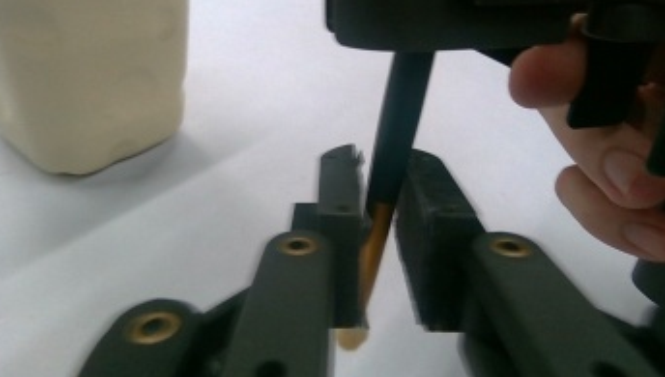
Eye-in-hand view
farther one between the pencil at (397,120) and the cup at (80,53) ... the cup
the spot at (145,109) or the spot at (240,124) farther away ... the spot at (240,124)
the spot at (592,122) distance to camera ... 10.9 cm
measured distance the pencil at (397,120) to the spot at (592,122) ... 6.3 cm
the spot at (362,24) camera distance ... 6.6 cm
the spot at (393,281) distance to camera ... 21.5 cm
